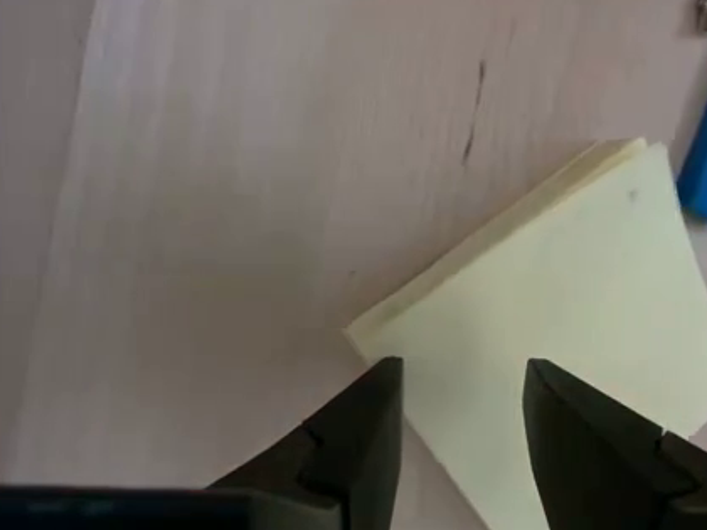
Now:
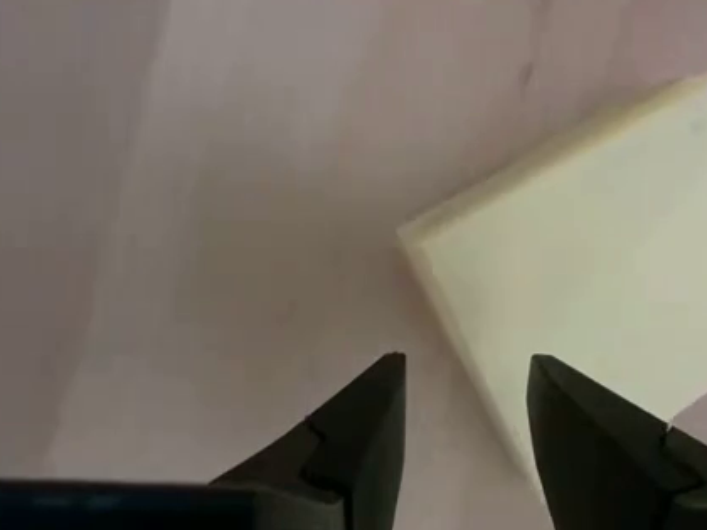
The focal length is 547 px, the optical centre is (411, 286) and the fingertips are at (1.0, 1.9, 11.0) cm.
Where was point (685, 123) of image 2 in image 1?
[623, 192]
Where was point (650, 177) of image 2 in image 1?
[604, 245]
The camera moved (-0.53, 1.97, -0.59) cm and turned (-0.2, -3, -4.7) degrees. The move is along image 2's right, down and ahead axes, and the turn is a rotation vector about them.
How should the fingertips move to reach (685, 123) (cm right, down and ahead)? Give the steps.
Match in image 1: (623, 192)
Lens distortion: small
Without the rotation = (623, 192) rotated by (0.2, 3, 4.7) degrees = (664, 207)
Parallax in y = 207 - 123 = 84 px
Pixels from centre = 207 - 286 = -79 px
Depth = (focal length · move down - pixels from centre · move ahead) / parallax = (547 · 1.97 - (-79) · (-0.59)) / 84 = (1077.59 - 46.61) / 84 = 1030.98 / 84 = 12.3 cm
Right of the camera = (x - centre x) · depth / focal length = (685 - 411) · 12.3 / 547 = 6.2 cm
Down from the camera = (y - centre y) · depth / focal length = (123 - 286) · 12.3 / 547 = -3.7 cm
Offset = (right, down, depth) - fingertips = (6.2, -3.7, 12.3) - (1.0, 1.9, 11.0) = (5.2, -5.6, 1.3) cm
Would the fingertips close on that exact spot? no
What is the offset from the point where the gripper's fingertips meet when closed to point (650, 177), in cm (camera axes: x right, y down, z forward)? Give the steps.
Match in image 1: (604, 245)
Lens distortion: small
Without the rotation = (604, 245) rotated by (0.2, 3, 4.7) degrees = (640, 260)
Parallax in y = 260 - 177 = 83 px
Pixels from centre = 260 - 286 = -26 px
Depth = (focal length · move down - pixels from centre · move ahead) / parallax = (547 · 1.97 - (-26) · (-0.59)) / 83 = (1077.59 - 15.34) / 83 = 1062.25 / 83 = 12.8 cm
Right of the camera = (x - centre x) · depth / focal length = (650 - 411) · 12.8 / 547 = 5.6 cm
Down from the camera = (y - centre y) · depth / focal length = (177 - 286) · 12.8 / 547 = -2.6 cm
Offset = (right, down, depth) - fingertips = (5.6, -2.6, 12.8) - (1.0, 1.9, 11.0) = (4.6, -4.5, 1.8) cm
Would the fingertips close on that exact spot? no
